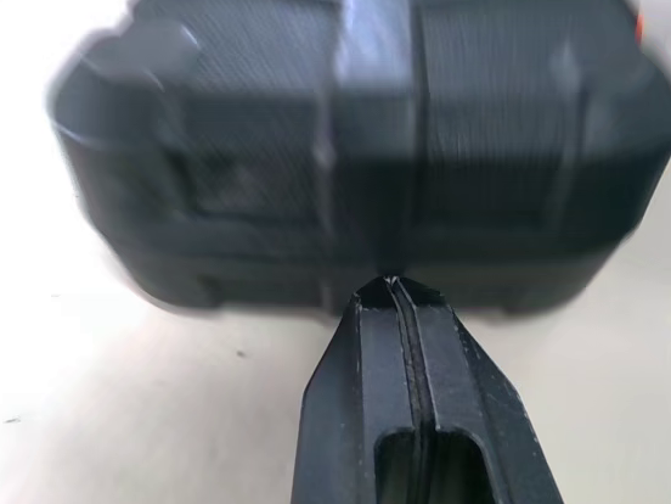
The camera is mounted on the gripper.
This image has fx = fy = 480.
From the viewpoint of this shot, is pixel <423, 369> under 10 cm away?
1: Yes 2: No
1
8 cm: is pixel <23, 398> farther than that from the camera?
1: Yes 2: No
1
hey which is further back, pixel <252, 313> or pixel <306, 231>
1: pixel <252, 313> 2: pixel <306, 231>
1
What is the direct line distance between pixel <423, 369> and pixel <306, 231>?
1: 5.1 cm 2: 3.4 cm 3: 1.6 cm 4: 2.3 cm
2
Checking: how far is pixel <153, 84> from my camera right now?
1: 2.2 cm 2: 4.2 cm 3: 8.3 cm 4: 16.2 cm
3
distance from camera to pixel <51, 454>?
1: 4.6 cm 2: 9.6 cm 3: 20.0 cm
2
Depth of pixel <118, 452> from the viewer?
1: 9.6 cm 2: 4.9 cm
1
